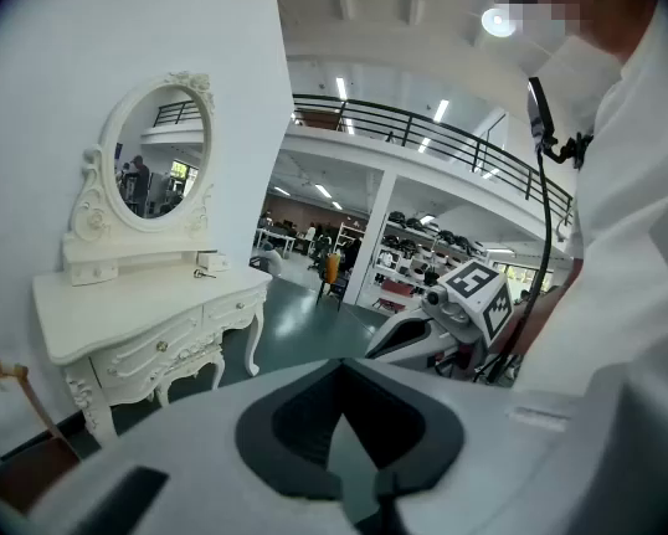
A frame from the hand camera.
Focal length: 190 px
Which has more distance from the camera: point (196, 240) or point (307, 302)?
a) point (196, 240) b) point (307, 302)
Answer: b)
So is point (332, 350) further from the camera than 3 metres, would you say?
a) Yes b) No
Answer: b)
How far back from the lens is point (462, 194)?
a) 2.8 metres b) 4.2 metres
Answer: a)
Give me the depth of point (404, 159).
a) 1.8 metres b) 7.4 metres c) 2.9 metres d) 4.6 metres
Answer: c)
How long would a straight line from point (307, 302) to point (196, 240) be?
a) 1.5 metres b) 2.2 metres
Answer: b)
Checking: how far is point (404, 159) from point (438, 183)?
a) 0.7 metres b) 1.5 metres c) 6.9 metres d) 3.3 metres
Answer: a)
